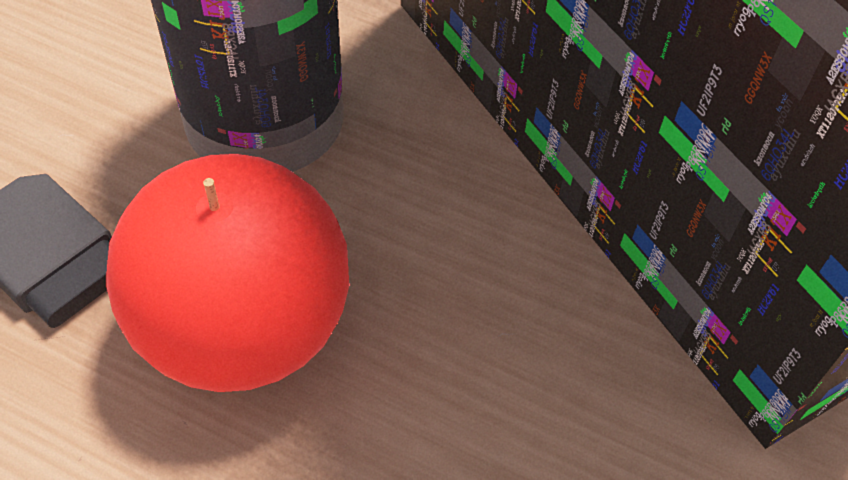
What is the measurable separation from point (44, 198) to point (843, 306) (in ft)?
0.762

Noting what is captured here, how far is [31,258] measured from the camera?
29.4cm

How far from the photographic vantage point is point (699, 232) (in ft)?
0.858

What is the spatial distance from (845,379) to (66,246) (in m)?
0.226

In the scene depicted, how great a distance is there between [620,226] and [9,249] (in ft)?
0.608

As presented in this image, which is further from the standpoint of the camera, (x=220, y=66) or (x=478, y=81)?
(x=478, y=81)

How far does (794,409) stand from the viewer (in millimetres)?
256

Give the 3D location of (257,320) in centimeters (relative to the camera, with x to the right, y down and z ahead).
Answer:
(-4.1, 2.0, 24.3)

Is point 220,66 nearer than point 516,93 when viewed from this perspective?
Yes

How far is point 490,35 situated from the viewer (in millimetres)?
321

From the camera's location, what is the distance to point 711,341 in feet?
0.914

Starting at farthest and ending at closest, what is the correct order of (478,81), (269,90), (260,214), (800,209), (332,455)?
1. (478,81)
2. (269,90)
3. (332,455)
4. (260,214)
5. (800,209)

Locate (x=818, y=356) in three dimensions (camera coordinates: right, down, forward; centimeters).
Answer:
(9.6, 2.8, 23.8)

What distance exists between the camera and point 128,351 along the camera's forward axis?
0.951 ft

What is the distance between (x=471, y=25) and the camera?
33.1cm

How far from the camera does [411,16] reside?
1.221ft

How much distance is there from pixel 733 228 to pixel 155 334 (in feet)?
0.486
